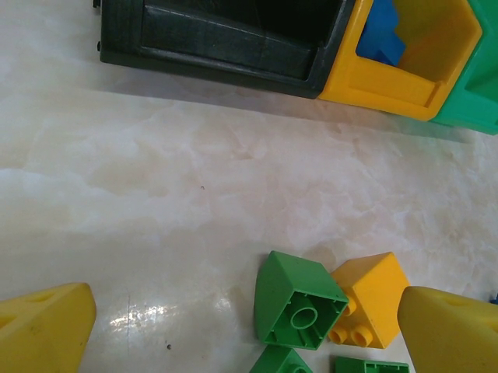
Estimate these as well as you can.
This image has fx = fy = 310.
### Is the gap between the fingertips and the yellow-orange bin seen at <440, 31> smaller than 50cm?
yes

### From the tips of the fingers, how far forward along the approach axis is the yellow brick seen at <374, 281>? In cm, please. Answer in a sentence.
The forward offset of the yellow brick seen at <374, 281> from the gripper's fingertips along the approach axis is 4.6cm.

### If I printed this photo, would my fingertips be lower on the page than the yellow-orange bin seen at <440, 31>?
Yes.

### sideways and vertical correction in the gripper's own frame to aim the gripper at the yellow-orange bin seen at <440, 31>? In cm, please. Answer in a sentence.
The alignment correction needed for the yellow-orange bin seen at <440, 31> in gripper coordinates is 14.6cm right and 7.9cm up.

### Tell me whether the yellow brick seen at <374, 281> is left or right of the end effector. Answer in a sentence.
To reach the yellow brick seen at <374, 281>, the hand has to go right.

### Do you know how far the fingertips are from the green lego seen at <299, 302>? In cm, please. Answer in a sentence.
The distance separating the green lego seen at <299, 302> from the fingertips is 5.2cm.

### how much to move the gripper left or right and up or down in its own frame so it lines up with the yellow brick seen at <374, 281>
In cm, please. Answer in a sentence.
To center the yellow brick seen at <374, 281> on the tool axis, the gripper moves 6.3cm right and 3.5cm down.

